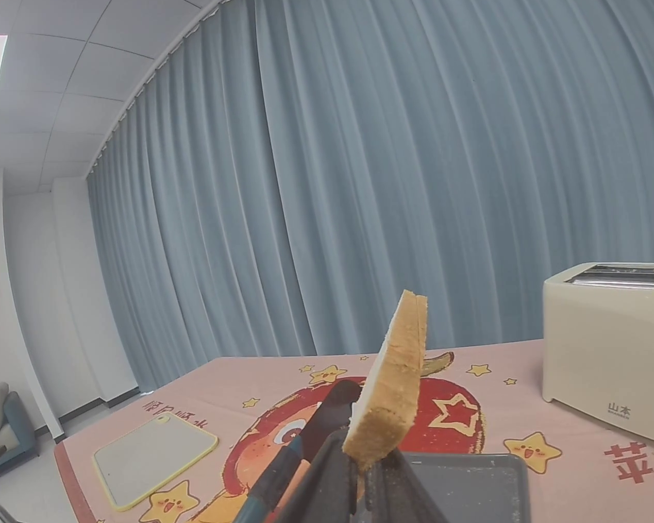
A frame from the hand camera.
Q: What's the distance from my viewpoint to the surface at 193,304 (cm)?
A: 180.0 cm
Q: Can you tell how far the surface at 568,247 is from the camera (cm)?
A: 70.1 cm
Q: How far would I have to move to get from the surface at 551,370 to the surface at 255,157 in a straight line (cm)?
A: 140.0 cm
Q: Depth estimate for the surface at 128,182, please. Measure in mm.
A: 2178 mm
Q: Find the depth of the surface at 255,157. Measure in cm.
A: 130.9 cm
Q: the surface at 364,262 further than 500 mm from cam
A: yes
